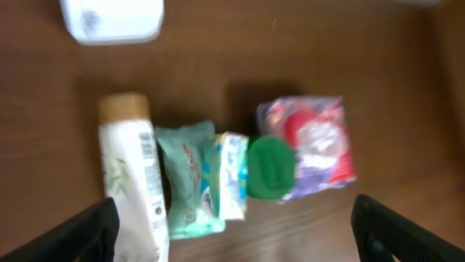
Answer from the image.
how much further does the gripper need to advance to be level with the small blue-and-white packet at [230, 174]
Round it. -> 11 centimeters from the fingertips.
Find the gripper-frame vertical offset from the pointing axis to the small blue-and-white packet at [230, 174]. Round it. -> It's 7 centimeters down.
